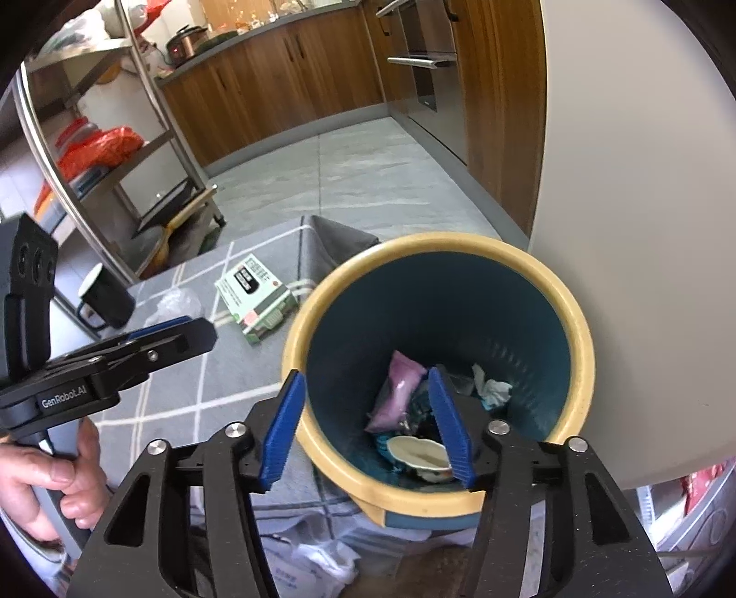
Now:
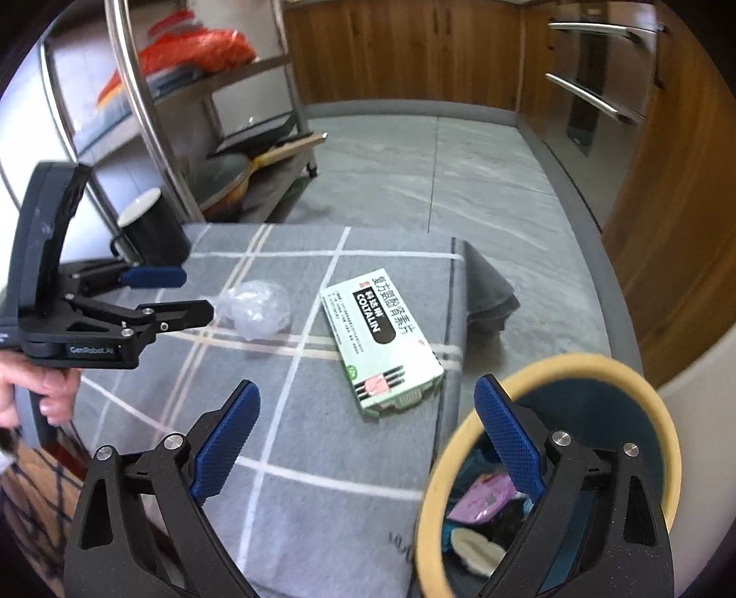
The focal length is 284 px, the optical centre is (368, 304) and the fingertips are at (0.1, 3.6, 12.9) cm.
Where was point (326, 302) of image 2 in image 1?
[219, 288]
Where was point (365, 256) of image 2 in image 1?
[244, 254]
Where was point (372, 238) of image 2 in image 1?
[248, 241]
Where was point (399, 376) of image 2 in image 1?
[263, 306]
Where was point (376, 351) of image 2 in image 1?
[249, 299]
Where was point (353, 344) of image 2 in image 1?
[236, 302]
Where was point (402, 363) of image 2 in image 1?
[264, 298]
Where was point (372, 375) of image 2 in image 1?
[248, 313]
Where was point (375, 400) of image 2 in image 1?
[250, 326]
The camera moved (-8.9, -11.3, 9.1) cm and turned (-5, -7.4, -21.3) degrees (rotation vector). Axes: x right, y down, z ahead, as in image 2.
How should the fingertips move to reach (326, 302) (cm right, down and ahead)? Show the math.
Same point in image 1: (219, 288)
Lens distortion: too large to triangulate
Estimated depth ~ 26.5 cm
Right of the camera = (x - centre x) * depth / focal length = (326 - 368) * 26.5 / 284 = -3.9 cm
Down from the camera = (y - centre y) * depth / focal length = (302 - 304) * 26.5 / 284 = -0.2 cm
From the fingertips = (right, down, depth) - fingertips = (-3.9, -0.2, 26.5) - (0.1, 3.6, 12.9) = (-4.0, -3.8, 13.6) cm
Is that point where the fingertips would close? no
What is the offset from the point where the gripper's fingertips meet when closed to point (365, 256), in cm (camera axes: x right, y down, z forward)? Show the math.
Same point in image 1: (244, 254)
Lens distortion: too large to triangulate
Estimated depth ~ 32.1 cm
Right of the camera = (x - centre x) * depth / focal length = (365 - 368) * 32.1 / 284 = -0.3 cm
Down from the camera = (y - centre y) * depth / focal length = (256 - 304) * 32.1 / 284 = -5.4 cm
From the fingertips = (right, down, depth) - fingertips = (-0.3, -5.4, 32.1) - (0.1, 3.6, 12.9) = (-0.4, -9.0, 19.2) cm
Is that point where the fingertips would close? no
